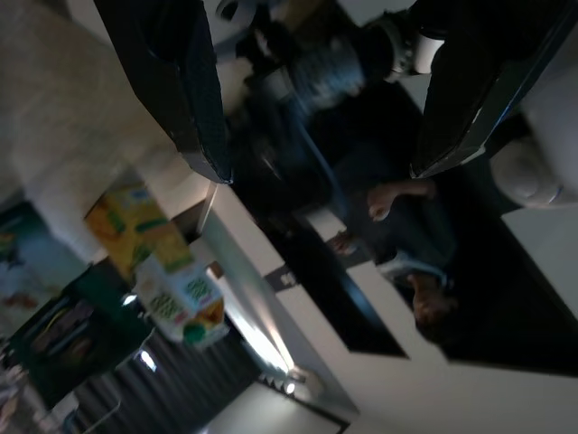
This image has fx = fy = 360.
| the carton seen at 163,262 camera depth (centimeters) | 45 |
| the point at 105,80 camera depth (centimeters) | 27 |
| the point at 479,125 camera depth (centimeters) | 8 |
